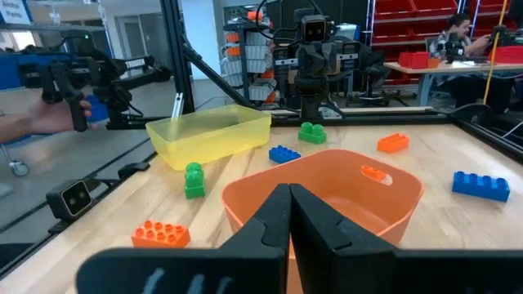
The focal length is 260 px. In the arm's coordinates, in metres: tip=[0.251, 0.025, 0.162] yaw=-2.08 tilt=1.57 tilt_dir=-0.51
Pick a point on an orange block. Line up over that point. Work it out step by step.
Orange block: at (158, 235)
Where the gripper would land: below the picture
Offset right in the picture: about -0.149 m
Offset up in the picture: about 0.168 m
Picture right, in the arm's axes = (cos(yaw), sin(yaw)) = (cos(-2.08), sin(-2.08)) = (-0.487, -0.873)
Picture up, in the arm's axes = (-sin(yaw), cos(yaw)) = (0.873, -0.487)
Move = offset right * picture right + offset up * picture up = -0.149 * (-0.487, -0.873) + 0.168 * (0.873, -0.487) = (0.219, 0.048) m
New position = tip + move = (0.251, 0.025) + (0.219, 0.048) = (0.470, 0.073) m
Length of the move = sqrt(0.219^2 + 0.048^2) = 0.224 m
Lined up to begin with (within 0.02 m)? 0.224 >= 0.02, so no
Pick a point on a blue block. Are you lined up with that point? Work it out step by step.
Blue block: at (489, 188)
Where the gripper would land: below the picture
Offset right in the picture: about 0.301 m
Offset up in the picture: about 0.229 m
Picture right, in the arm's axes = (cos(yaw), sin(yaw)) = (cos(-2.08), sin(-2.08)) = (-0.487, -0.873)
Picture up, in the arm's axes = (-sin(yaw), cos(yaw)) = (0.873, -0.487)
Move = offset right * picture right + offset up * picture up = 0.301 * (-0.487, -0.873) + 0.229 * (0.873, -0.487) = (0.053, -0.374) m
New position = tip + move = (0.251, 0.025) + (0.053, -0.374) = (0.304, -0.349) m
Length of the move = sqrt(0.053^2 + (-0.374)^2) = 0.378 m
Lined up (within 0.02 m)? 0.378 >= 0.02, so no
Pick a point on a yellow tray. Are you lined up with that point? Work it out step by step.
Yellow tray: at (198, 137)
Where the gripper would land: below the picture
Offset right in the picture: about -0.145 m
Offset up in the picture: about 0.401 m
Picture right, in the arm's axes = (cos(yaw), sin(yaw)) = (cos(-2.08), sin(-2.08)) = (-0.487, -0.873)
Picture up, in the arm's axes = (-sin(yaw), cos(yaw)) = (0.873, -0.487)
Move = offset right * picture right + offset up * picture up = -0.145 * (-0.487, -0.873) + 0.401 * (0.873, -0.487) = (0.421, -0.069) m
New position = tip + move = (0.251, 0.025) + (0.421, -0.069) = (0.672, -0.044) m
Length of the move = sqrt(0.421^2 + (-0.069)^2) = 0.427 m
Lined up (within 0.02 m)? 0.427 >= 0.02, so no
